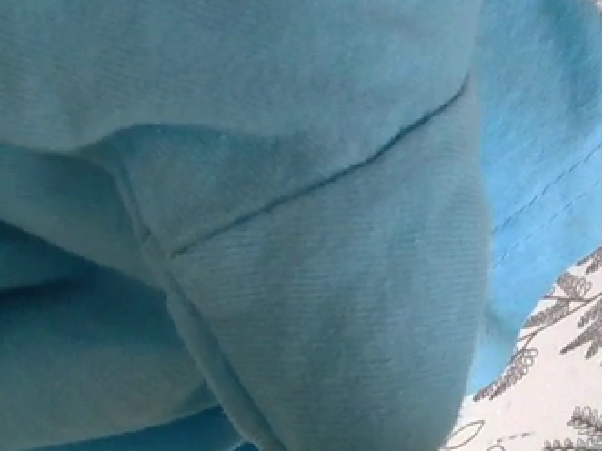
From the camera, the spot at (553, 191) is more distant than the spot at (37, 240) by 44 mm.
The distance separating the light-blue t-shirt located at (335, 290) and the spot at (326, 111) is roughly 18 mm.
Comparing how far the spot at (582, 266) and the light-blue t-shirt located at (335, 290) are from the camera, the farther is the spot at (582, 266).
Relative to the camera, the spot at (153, 11) sits at a depth of 71 mm.
The image puts the spot at (326, 111) at a depth of 72 mm.
The spot at (399, 264) is at a depth of 75 mm.
